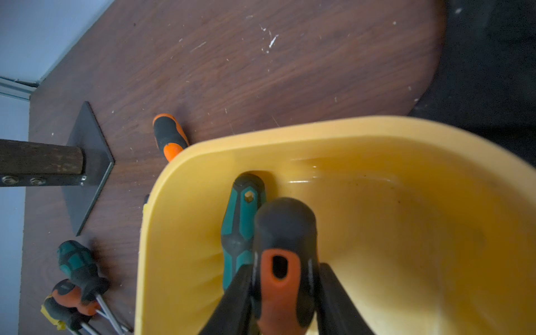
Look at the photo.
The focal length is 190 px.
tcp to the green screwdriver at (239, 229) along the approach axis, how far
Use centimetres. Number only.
2.5
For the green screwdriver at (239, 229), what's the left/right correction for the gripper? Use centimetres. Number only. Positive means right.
-2.8
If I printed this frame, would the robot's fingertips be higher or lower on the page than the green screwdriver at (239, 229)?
lower
